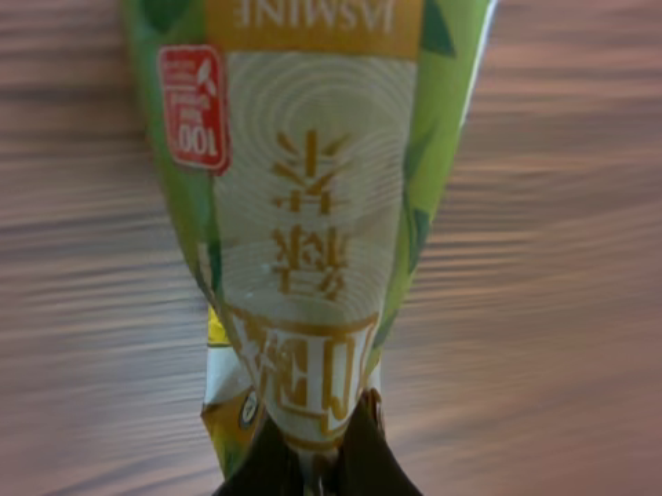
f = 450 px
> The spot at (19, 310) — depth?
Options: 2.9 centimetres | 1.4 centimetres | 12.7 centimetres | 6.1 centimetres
12.7 centimetres
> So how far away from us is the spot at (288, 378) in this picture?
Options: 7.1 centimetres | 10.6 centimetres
7.1 centimetres
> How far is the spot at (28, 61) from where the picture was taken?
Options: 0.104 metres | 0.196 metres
0.104 metres
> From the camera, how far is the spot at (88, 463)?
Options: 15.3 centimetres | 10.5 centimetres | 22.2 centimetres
15.3 centimetres
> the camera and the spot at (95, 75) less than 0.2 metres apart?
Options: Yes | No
Yes
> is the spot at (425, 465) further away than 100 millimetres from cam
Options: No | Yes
Yes
